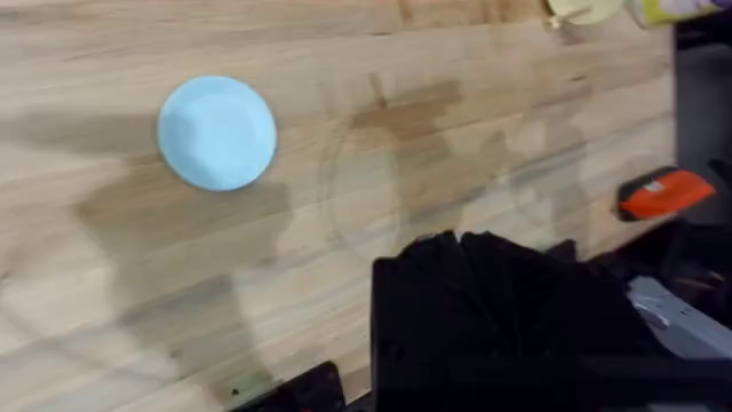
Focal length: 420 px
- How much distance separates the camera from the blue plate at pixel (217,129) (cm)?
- ~42.8 cm.
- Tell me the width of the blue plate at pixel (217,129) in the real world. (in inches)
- ~4.5 in.
